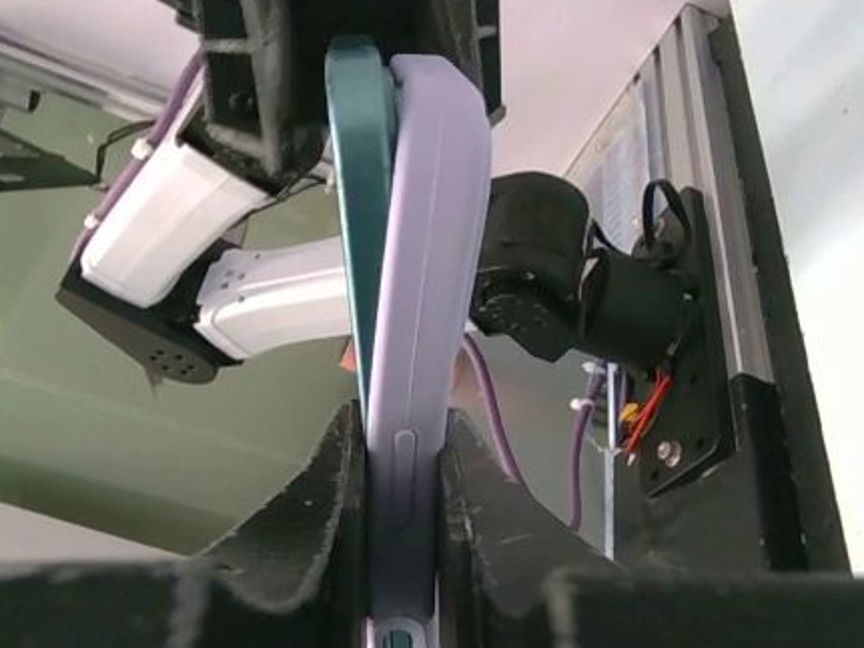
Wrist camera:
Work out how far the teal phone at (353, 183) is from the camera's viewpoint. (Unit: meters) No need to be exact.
0.12 m

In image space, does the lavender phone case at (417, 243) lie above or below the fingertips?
above

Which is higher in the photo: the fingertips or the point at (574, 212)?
the point at (574, 212)

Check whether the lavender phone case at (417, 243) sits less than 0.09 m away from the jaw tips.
yes

